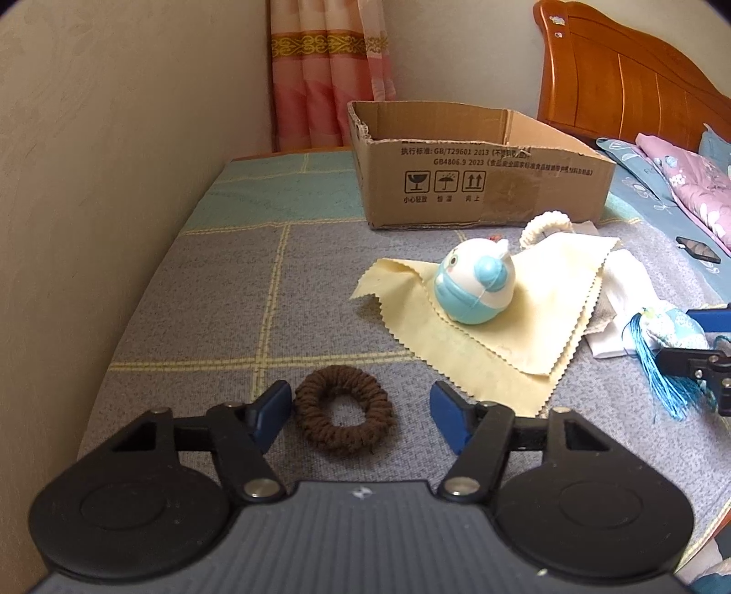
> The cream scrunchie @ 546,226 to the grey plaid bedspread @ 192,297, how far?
~26.0 cm
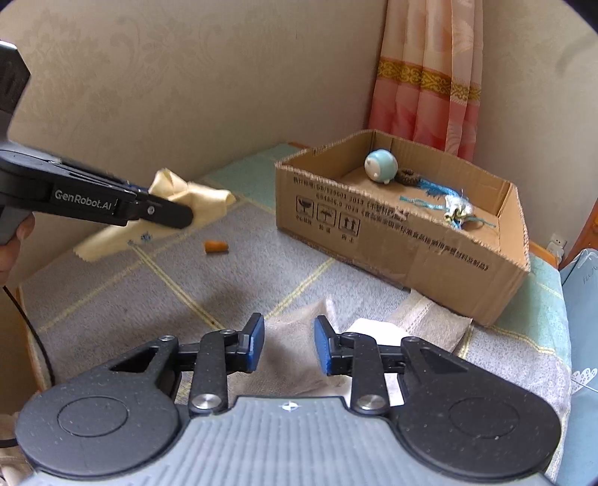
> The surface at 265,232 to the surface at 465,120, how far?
~78.0 cm
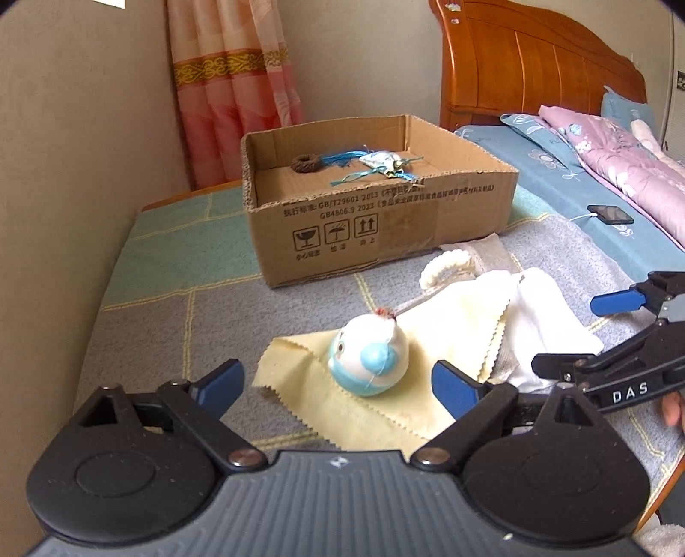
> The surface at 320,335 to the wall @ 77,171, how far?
~31.7 cm
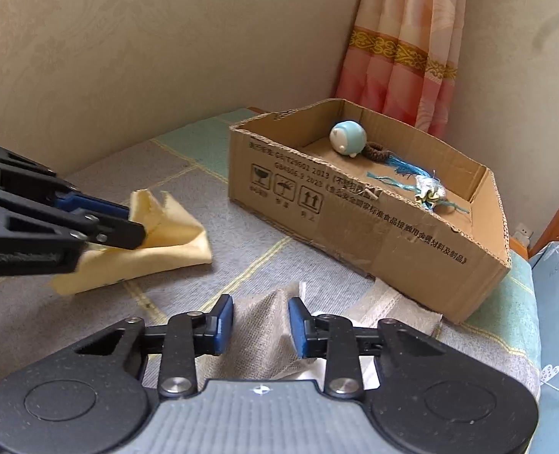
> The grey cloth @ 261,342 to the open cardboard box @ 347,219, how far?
~11.8 cm
